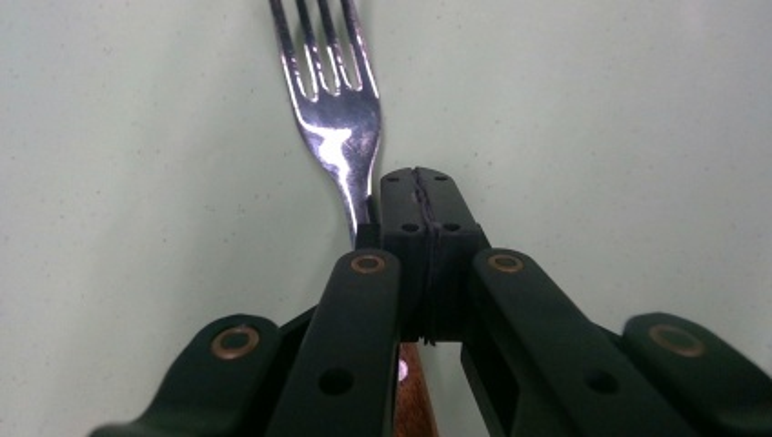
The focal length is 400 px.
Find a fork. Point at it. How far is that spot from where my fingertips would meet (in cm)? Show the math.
Where the fingertips would meet: at (403, 201), depth ≈ 10.8 cm
Fork: at (335, 104), depth ≈ 11.4 cm
Ahead = object depth - fingertip depth = 11.4 - 10.8 = 0.6 cm
Right of the fingertips ≈ -1.9 cm
Down from the fingertips ≈ -2.8 cm
Total distance = sqrt(ahead^2 + right^2 + down^2) = sqrt(0.6^2 + (-1.9)^2 + (-2.8)^2) = 3.4 cm
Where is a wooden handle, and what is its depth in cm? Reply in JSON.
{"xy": [414, 416], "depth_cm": 9.1}
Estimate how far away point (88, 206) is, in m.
0.112
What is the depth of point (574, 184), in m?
0.116
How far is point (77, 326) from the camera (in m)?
0.111
